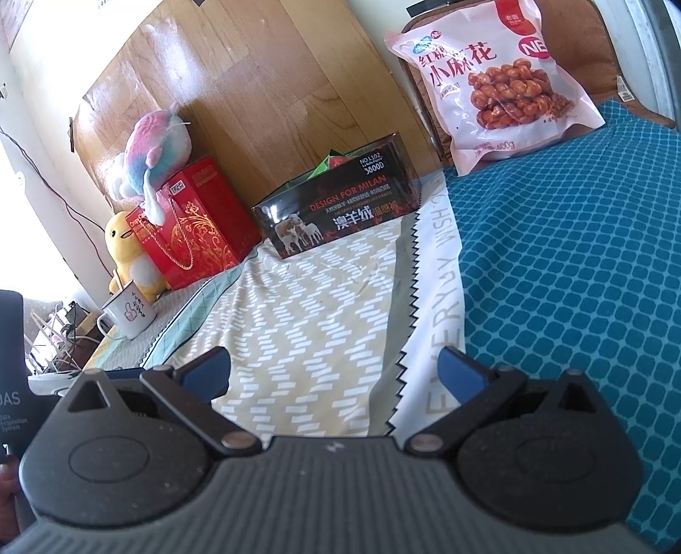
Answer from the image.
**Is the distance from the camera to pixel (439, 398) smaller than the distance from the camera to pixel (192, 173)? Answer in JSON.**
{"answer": true}

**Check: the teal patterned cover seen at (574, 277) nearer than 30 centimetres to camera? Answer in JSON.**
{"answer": true}

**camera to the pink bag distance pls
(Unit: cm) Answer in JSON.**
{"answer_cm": 27.2}

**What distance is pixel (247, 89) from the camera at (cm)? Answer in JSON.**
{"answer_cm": 43.8}

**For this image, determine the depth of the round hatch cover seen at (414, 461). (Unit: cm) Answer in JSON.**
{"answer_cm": null}

